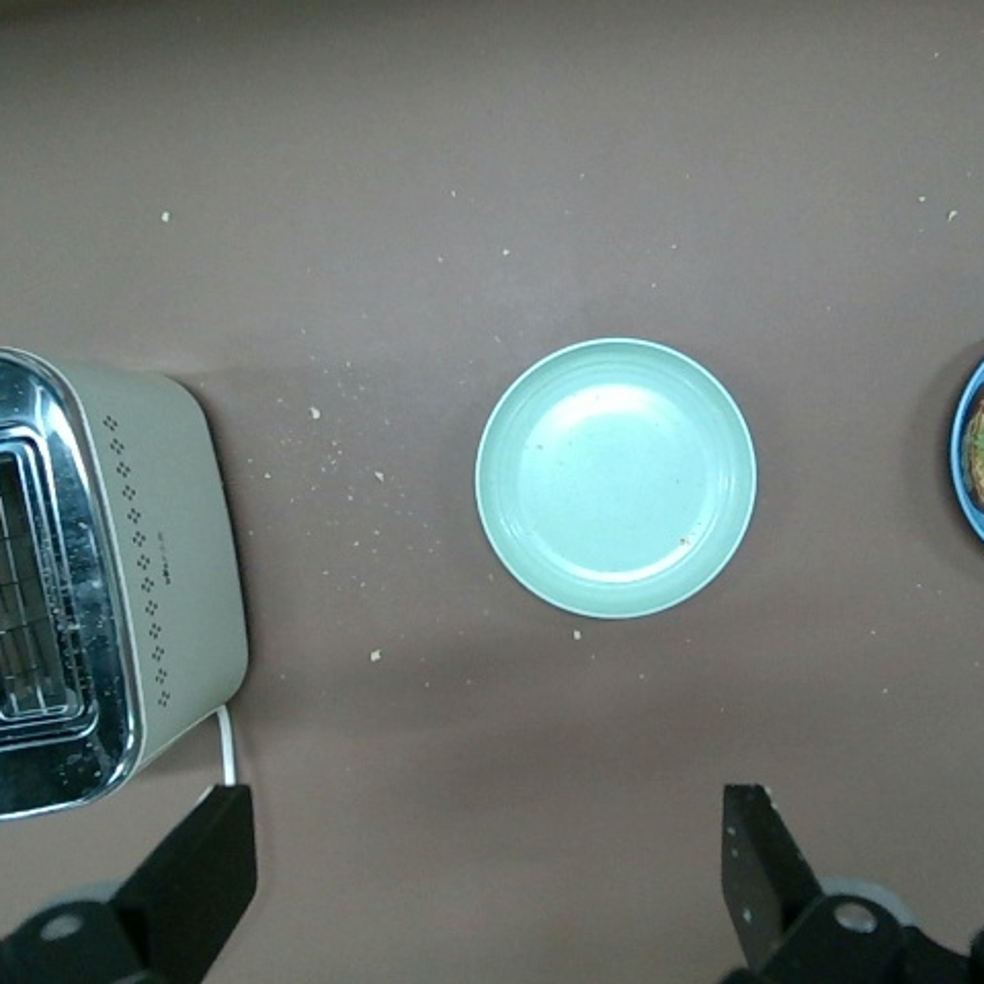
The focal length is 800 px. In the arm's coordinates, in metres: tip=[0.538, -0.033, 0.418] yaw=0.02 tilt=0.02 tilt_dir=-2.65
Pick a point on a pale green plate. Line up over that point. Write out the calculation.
Pale green plate: pixel (613, 462)
Where the gripper would land: (538, 530)
Offset right in the picture ≈ 0.055 m
Offset up in the picture ≈ 0.048 m
Picture right, in the arm's axes = (cos(yaw), sin(yaw)) = (cos(0.02), sin(0.02)) = (1.000, 0.020)
Picture up, in the arm's axes = (-sin(yaw), cos(yaw)) = (-0.020, 1.000)
Move = offset right * picture right + offset up * picture up = 0.055 * (1.000, 0.020) + 0.048 * (-0.020, 1.000) = (0.054, 0.049) m
Target = tip + move = (0.538, -0.033) + (0.054, 0.049) = (0.592, 0.016) m
Distance to move = sqrt(0.054^2 + 0.049^2) = 0.073 m
Lined up already (within 0.02 m)? 0.073 >= 0.02, so no
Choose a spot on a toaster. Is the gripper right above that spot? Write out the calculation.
Toaster: pixel (64, 603)
Where the gripper would land: (538, 530)
Offset right in the picture ≈ -0.241 m
Offset up in the picture ≈ -0.010 m
Picture right, in the arm's axes = (cos(yaw), sin(yaw)) = (cos(0.02), sin(0.02)) = (1.000, 0.020)
Picture up, in the arm's axes = (-sin(yaw), cos(yaw)) = (-0.020, 1.000)
Move = offset right * picture right + offset up * picture up = -0.241 * (1.000, 0.020) + (-0.010) * (-0.020, 1.000) = (-0.241, -0.015) m
Target = tip + move = (0.538, -0.033) + (-0.241, -0.015) = (0.297, -0.048) m
Distance to move = sqrt((-0.241)^2 + (-0.015)^2) = 0.241 m
Lined up (within 0.02 m)? 0.241 >= 0.02, so no
